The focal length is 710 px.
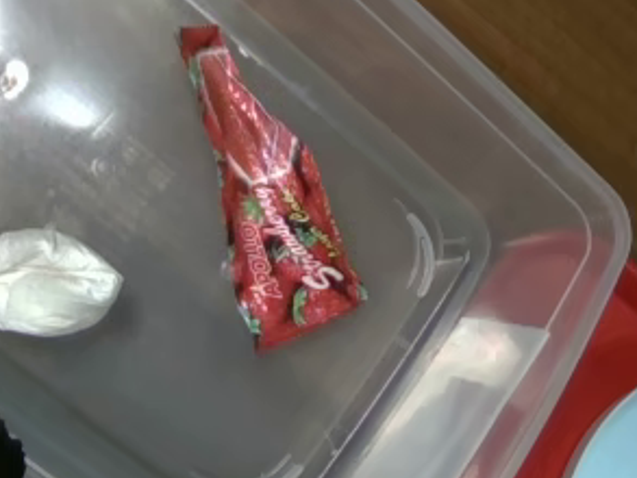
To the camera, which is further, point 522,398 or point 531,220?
point 531,220

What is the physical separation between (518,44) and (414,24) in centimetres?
15.2

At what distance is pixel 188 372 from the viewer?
0.966ft

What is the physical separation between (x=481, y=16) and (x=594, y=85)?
7.5cm

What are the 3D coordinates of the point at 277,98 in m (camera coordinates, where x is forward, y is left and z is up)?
(0.315, 0.018, 0.063)

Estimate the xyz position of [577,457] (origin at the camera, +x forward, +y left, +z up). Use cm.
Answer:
(32.8, -12.1, -10.2)

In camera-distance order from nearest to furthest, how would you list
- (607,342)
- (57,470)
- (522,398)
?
1. (522,398)
2. (57,470)
3. (607,342)

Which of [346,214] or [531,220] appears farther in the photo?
[346,214]

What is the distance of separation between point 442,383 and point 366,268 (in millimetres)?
62

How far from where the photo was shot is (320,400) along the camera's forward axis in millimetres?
309

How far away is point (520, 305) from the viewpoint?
0.27m

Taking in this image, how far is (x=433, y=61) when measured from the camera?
24.1 centimetres

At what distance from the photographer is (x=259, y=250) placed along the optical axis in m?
0.29

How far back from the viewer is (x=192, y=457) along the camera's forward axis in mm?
292

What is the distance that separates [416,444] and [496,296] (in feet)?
0.23

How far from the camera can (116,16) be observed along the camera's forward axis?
0.994ft

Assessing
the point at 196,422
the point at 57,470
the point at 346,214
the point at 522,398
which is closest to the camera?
the point at 522,398

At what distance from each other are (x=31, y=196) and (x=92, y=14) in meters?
0.08

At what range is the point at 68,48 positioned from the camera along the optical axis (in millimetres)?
297

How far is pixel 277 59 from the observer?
12.38 inches

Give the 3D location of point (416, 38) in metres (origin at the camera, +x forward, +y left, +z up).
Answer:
(0.237, -0.034, 0.069)

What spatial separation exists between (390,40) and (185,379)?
0.516ft
